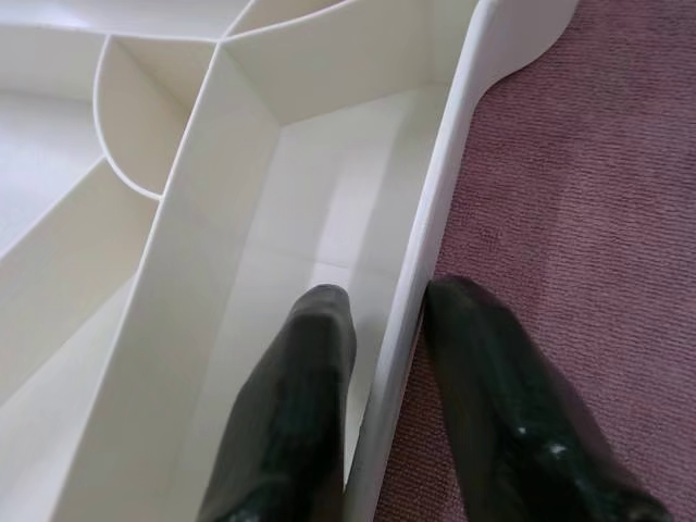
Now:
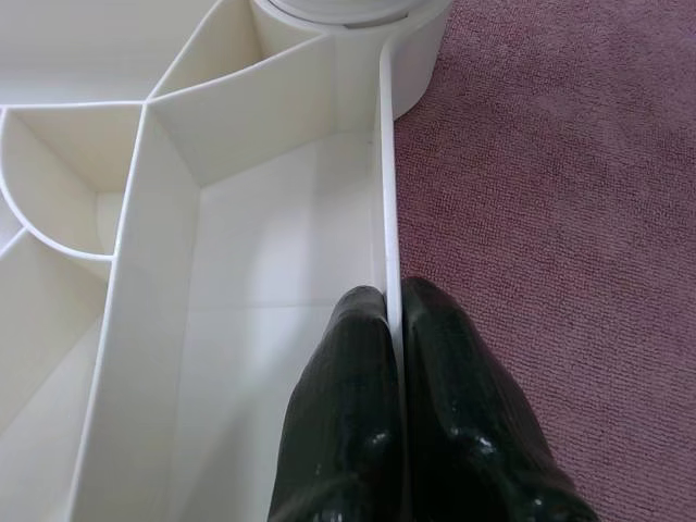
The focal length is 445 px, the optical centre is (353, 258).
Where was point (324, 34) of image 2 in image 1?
out of view
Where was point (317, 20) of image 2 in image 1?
out of view
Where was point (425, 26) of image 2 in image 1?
out of view
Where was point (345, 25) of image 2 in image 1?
out of view
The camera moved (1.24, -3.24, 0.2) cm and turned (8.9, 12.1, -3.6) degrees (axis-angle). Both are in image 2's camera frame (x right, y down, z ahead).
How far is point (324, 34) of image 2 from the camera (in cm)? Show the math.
Same point in image 1: out of view, so can't triangulate
Depth by eye ≈ 12.7 cm
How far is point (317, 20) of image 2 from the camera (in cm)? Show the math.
Same point in image 1: out of view, so can't triangulate
Depth by eye ≈ 12.9 cm
